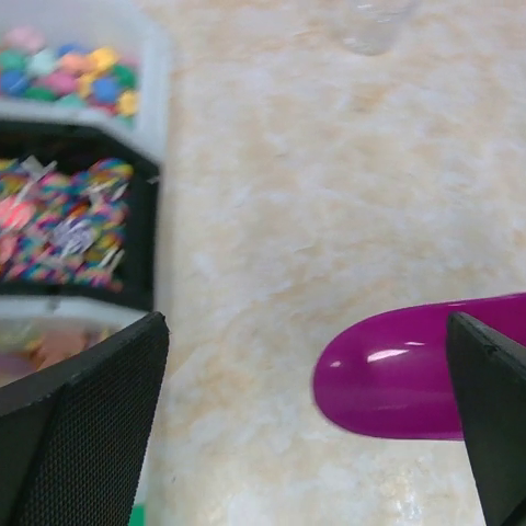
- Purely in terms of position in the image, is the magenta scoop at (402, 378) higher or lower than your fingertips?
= lower
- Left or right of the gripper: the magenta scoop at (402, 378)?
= right
